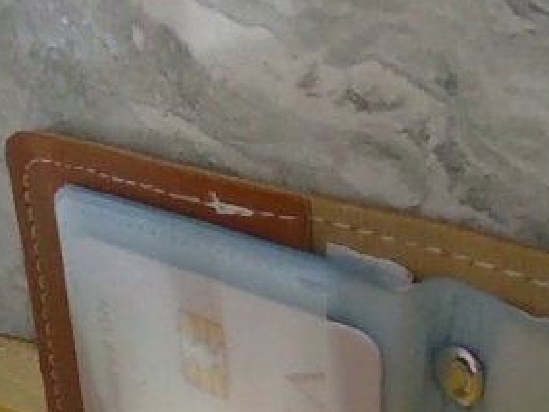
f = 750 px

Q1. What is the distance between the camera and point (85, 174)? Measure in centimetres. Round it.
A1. around 11 cm

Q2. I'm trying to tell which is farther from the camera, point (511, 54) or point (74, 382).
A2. point (74, 382)

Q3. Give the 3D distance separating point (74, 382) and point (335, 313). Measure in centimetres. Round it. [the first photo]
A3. around 6 cm

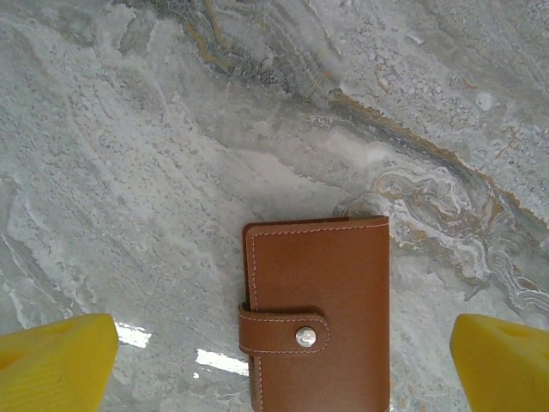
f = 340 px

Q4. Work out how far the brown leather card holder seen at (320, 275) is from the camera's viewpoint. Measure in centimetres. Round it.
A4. around 16 cm

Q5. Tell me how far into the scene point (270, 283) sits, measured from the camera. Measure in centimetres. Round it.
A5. around 16 cm

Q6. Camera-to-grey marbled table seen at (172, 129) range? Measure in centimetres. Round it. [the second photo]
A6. around 17 cm

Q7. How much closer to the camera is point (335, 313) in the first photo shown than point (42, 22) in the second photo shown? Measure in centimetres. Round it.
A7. 7 cm

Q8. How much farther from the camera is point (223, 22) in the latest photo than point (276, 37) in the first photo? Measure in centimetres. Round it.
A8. 8 cm

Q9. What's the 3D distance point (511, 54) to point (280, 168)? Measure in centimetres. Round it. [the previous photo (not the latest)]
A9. around 3 cm

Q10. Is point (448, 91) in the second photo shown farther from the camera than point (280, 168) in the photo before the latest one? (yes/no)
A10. yes

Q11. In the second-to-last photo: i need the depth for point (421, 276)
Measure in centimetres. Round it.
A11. around 8 cm

